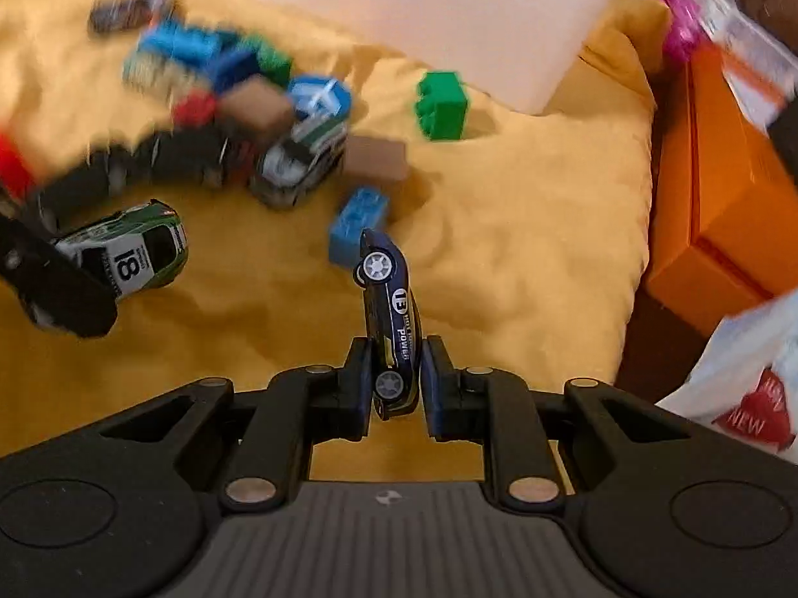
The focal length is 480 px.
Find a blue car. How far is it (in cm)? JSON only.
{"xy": [390, 314], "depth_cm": 11.9}
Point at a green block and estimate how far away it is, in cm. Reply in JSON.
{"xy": [442, 105], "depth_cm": 24.5}
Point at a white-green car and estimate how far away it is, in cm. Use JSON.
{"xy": [305, 152], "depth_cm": 20.5}
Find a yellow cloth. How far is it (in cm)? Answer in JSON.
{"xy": [531, 223], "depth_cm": 23.7}
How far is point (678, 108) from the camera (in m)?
0.357
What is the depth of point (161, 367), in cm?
15.1
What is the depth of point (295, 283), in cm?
18.6
